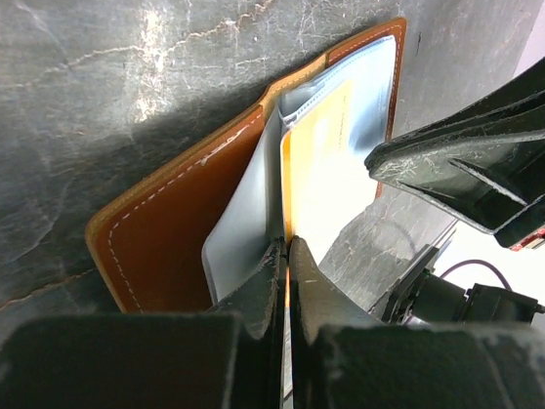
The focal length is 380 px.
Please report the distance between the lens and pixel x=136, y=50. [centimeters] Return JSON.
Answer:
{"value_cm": 8.2}
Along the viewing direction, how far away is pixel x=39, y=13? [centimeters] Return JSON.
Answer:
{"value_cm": 6.6}
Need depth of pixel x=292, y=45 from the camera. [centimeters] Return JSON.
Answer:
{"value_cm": 12.3}
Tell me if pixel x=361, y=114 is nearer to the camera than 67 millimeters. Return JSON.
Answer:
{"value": false}
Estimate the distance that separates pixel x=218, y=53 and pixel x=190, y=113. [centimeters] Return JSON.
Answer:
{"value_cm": 1.7}
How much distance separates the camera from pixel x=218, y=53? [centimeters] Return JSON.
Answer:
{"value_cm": 10.0}
